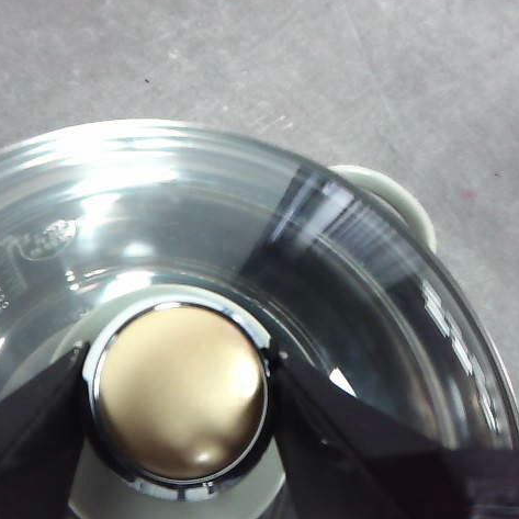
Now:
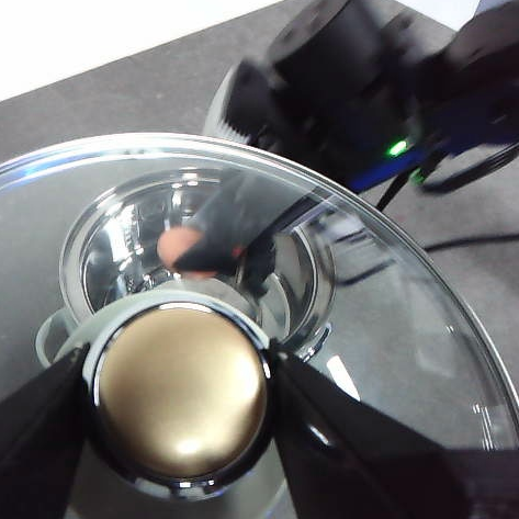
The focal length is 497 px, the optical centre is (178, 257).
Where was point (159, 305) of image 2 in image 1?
moved
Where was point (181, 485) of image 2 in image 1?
moved
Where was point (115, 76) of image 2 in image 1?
out of view
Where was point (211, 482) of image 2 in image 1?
moved
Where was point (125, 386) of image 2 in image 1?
moved
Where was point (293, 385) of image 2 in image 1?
on the gripper
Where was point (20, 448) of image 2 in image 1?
on the gripper
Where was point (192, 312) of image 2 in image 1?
moved
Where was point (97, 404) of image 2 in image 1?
moved
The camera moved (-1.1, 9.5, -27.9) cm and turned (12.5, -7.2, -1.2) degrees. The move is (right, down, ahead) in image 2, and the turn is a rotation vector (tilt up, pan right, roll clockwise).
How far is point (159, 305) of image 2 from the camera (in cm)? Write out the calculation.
Same point in image 1: it moved, so can't triangulate
Depth by eye: about 11.7 cm
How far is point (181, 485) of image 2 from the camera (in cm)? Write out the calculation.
Same point in image 1: it moved, so can't triangulate
Depth by eye: about 10.3 cm
